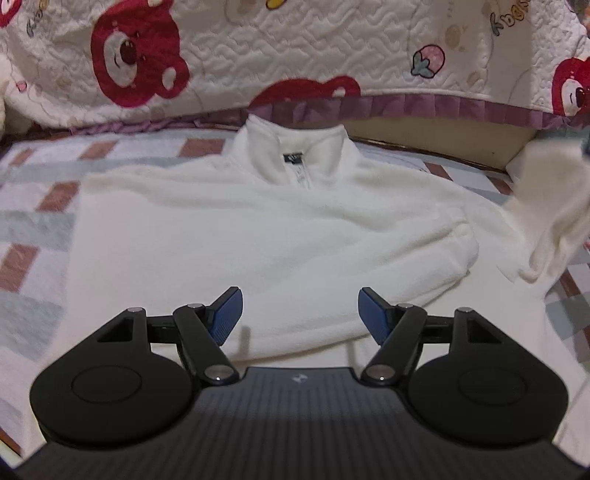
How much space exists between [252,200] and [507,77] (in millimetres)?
556

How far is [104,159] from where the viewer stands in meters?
0.36

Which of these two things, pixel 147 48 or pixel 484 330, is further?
pixel 147 48

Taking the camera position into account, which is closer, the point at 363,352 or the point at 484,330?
the point at 484,330

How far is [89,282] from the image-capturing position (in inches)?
7.42

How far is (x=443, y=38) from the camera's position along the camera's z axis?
0.36 metres

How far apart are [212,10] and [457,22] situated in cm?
42.5

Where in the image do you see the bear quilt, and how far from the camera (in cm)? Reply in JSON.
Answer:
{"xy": [295, 47], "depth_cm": 38.3}

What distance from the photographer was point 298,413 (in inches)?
1.90

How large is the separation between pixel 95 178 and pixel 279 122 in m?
0.32

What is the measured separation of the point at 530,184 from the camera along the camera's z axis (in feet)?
1.67

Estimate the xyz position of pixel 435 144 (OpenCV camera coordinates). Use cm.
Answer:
(28.6, -17.5, 50.6)

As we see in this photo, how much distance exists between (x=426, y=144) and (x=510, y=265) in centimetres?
31.5

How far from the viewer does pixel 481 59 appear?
0.37m

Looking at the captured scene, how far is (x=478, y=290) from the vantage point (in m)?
0.26

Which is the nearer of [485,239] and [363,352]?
[363,352]

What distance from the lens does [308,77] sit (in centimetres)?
41.8

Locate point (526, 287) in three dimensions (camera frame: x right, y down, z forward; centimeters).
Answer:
(29.6, 7.5, 26.0)

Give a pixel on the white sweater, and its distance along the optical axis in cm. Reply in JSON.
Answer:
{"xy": [264, 236], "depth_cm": 26.1}
